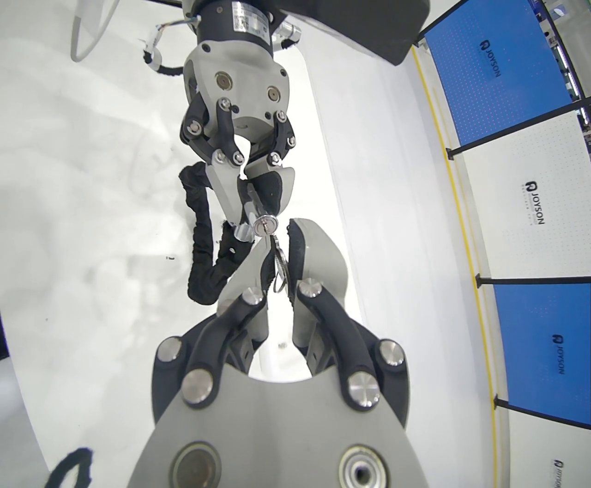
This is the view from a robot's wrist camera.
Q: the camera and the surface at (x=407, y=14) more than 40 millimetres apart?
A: yep
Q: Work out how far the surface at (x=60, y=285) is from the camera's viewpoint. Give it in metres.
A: about 0.275 metres
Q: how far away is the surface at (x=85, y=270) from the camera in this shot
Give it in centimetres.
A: about 29.1 centimetres
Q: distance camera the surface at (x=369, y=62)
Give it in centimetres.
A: about 182.6 centimetres
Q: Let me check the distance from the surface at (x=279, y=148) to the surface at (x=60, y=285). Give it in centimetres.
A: about 33.9 centimetres
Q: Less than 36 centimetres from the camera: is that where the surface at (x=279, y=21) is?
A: yep
